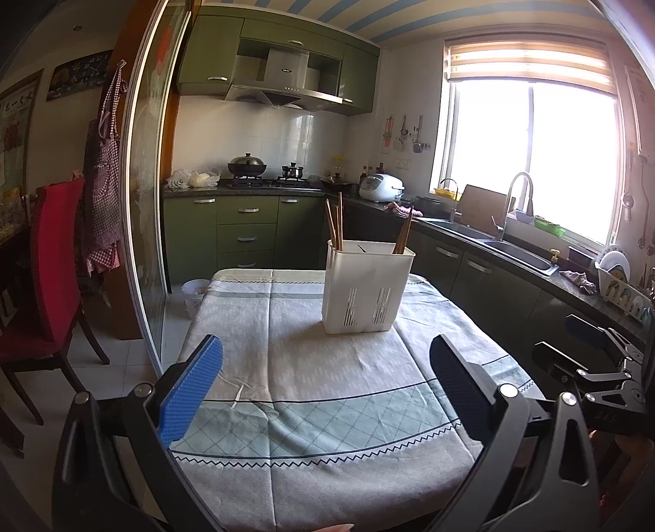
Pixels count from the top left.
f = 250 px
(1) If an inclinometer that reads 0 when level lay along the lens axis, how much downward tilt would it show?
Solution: Approx. 22 deg
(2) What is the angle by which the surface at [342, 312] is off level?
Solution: Approx. 89 deg
